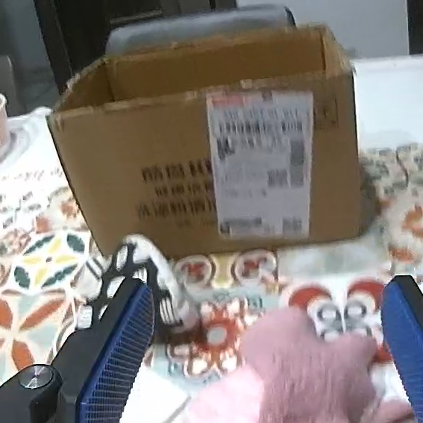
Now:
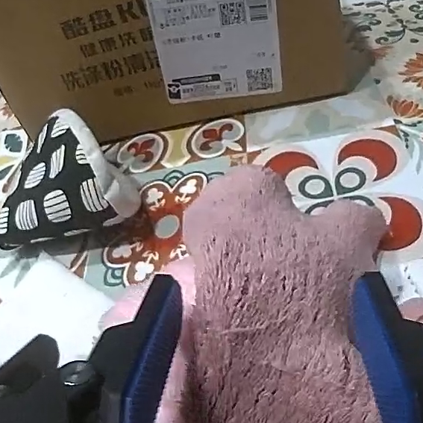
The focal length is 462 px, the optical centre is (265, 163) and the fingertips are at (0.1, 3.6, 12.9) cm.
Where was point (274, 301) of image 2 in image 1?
[307, 396]
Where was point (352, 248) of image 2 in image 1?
[354, 364]
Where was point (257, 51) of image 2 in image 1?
[292, 206]
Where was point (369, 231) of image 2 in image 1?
[366, 352]
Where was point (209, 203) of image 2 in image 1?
[265, 331]
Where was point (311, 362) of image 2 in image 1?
out of view
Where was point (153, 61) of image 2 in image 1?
[211, 206]
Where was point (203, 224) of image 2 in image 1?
[265, 348]
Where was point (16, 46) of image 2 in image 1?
[101, 179]
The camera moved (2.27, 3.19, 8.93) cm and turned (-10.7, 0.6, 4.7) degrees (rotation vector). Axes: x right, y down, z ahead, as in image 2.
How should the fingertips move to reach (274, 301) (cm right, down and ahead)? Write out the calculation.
Same point in image 1: (307, 396)
Lens distortion: too large to triangulate
Depth ≈ 12.4 cm
Right of the camera = (x − centre x) × depth / focal length = (274 − 265) × 12.4 / 462 = 0.2 cm
Down from the camera = (y − centre y) × depth / focal length = (301 − 163) × 12.4 / 462 = 3.7 cm
Offset = (right, down, depth) − fingertips = (0.2, 3.7, 12.4) − (0.1, 3.6, 12.9) = (0.1, 0.1, -0.5) cm
Would closing now pinch that exact spot? yes
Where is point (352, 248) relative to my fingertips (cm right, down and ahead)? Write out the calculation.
Same point in image 1: (354, 364)
Lens distortion: too large to triangulate
Depth ≈ 15.8 cm
Right of the camera ≈ 3.1 cm
Down from the camera ≈ 3.0 cm
Offset = (right, down, depth) − fingertips = (3.1, 3.0, 15.8) − (0.1, 3.6, 12.9) = (3.0, -0.6, 2.9) cm
Would closing now pinch that exact spot? no
